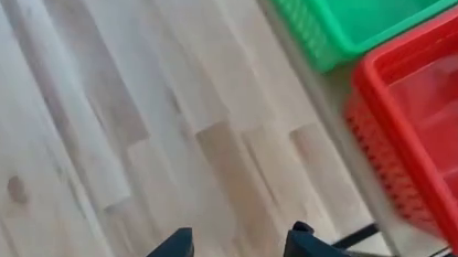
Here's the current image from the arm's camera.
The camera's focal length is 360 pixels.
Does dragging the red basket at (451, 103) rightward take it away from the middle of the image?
yes

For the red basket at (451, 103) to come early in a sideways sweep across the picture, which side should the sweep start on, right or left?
right

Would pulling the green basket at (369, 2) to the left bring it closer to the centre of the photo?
yes

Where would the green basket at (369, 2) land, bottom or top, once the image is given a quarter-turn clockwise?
bottom

